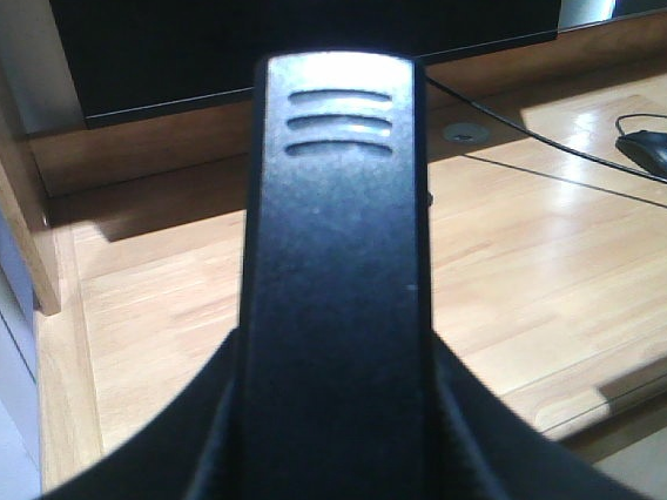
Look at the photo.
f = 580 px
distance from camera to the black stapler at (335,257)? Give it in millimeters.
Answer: Approx. 95 millimeters.
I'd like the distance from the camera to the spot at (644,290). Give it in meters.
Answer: Approx. 0.577 meters.
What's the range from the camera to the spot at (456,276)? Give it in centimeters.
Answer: Approx. 58.8 centimeters.
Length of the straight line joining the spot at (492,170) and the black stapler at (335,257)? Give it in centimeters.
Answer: Approx. 69.8 centimeters.
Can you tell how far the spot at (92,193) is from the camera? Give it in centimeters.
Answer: Approx. 72.0 centimeters.
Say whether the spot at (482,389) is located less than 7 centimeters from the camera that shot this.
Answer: No.
